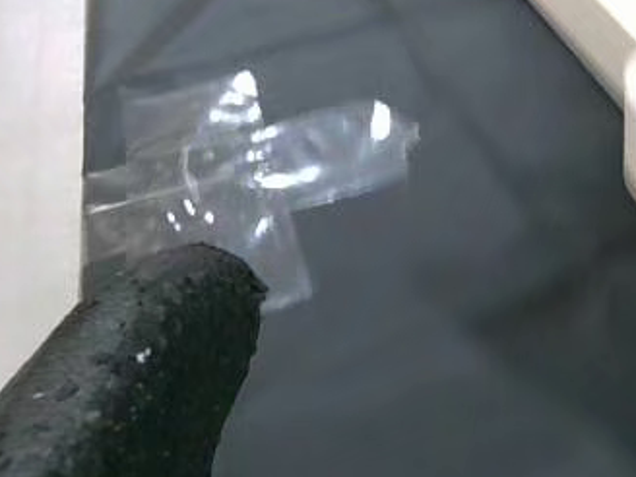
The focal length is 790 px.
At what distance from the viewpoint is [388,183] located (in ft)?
0.994

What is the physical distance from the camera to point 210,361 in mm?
88

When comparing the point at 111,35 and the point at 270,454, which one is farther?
the point at 111,35

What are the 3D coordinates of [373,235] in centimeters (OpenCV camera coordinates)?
(2.0, -0.1, 28.3)

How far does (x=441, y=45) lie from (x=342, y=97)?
0.058 meters

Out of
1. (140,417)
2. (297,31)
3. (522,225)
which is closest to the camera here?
(140,417)

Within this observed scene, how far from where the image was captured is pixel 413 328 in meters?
0.247

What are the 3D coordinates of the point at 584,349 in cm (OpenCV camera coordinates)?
(7.8, 3.3, 22.5)

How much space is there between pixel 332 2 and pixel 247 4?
0.051 m

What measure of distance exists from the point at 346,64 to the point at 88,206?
13.3 centimetres

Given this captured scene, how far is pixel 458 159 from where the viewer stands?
30.5 centimetres

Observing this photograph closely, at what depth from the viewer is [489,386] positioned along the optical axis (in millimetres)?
225

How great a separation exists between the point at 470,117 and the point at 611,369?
0.456ft

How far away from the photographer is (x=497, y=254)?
261 mm

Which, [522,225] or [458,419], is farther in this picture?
[522,225]

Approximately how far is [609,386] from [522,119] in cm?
13.6

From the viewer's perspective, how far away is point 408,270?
26.5cm

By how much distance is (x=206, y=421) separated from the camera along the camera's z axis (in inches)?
3.38

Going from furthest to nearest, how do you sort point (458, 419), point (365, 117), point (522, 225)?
1. point (365, 117)
2. point (522, 225)
3. point (458, 419)

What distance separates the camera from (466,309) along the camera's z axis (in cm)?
24.7

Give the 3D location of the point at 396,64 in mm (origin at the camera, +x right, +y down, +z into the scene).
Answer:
(37, -82, 368)

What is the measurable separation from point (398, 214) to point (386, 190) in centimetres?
1.6

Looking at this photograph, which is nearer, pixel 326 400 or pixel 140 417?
pixel 140 417
